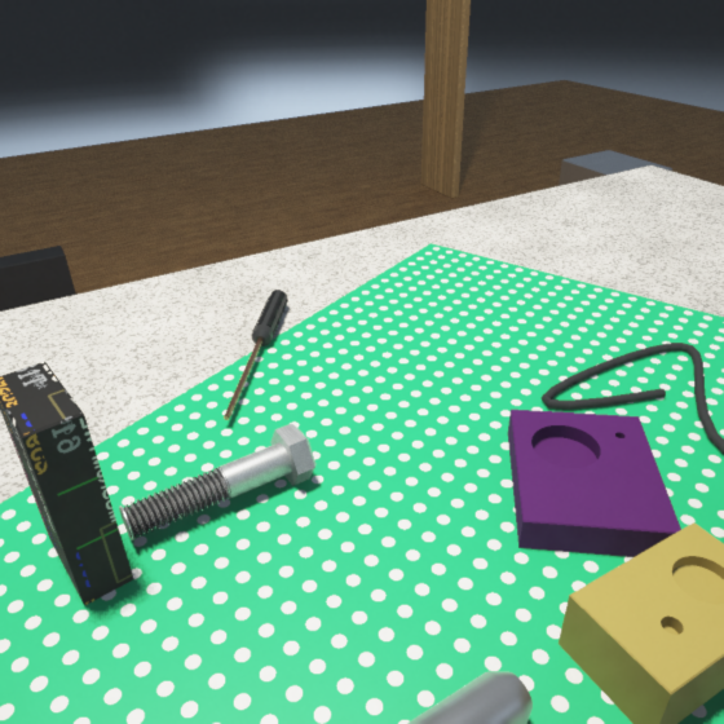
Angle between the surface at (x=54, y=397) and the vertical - 90 deg
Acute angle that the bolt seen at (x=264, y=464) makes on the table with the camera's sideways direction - 33 deg
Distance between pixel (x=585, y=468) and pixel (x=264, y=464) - 15 cm
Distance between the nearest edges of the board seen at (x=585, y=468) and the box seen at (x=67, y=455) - 16 cm
